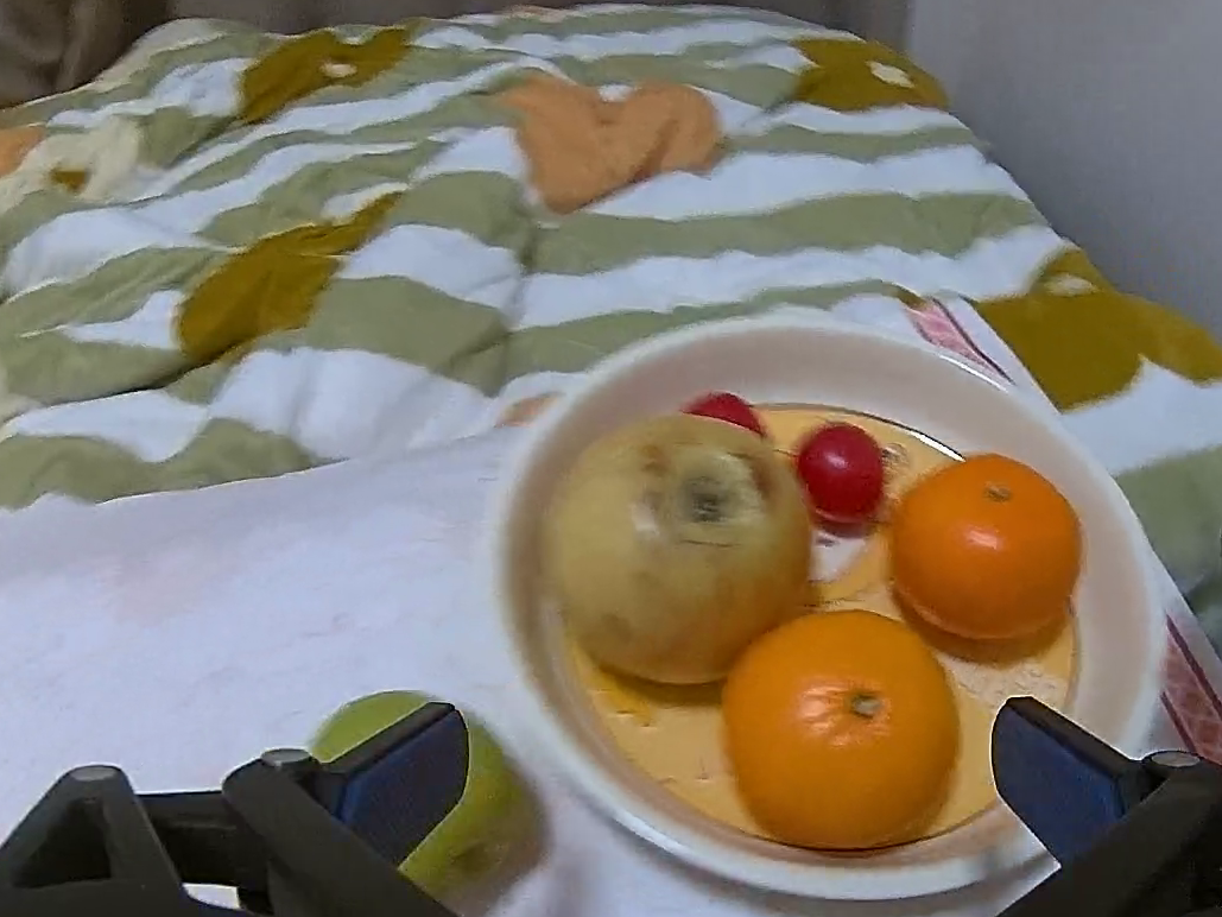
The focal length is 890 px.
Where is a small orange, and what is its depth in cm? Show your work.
Pixel: (839, 703)
Opposite edges: (826, 613), (857, 848)
Span in the image = √((857 - 826)² + (848 - 613)²) = 237 px
Real span ≈ 5.6 cm
Distance = focal length × real span / span in the image = 890 × 5.6 / 237 = 21.0 cm
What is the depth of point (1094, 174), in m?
0.902
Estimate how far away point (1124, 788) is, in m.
0.101
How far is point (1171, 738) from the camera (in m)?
0.251
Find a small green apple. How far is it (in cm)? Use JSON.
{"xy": [482, 833], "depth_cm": 18.6}
